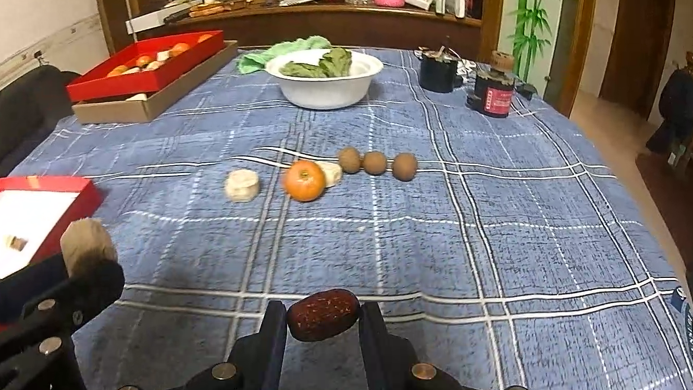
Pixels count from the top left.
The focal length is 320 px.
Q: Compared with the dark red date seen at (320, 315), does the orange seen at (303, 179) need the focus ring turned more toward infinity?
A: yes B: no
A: A
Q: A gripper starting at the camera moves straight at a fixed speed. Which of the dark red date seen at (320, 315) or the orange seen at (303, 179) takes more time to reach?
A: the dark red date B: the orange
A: B
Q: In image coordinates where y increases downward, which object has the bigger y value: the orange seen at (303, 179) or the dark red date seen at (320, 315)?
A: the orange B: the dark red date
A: B
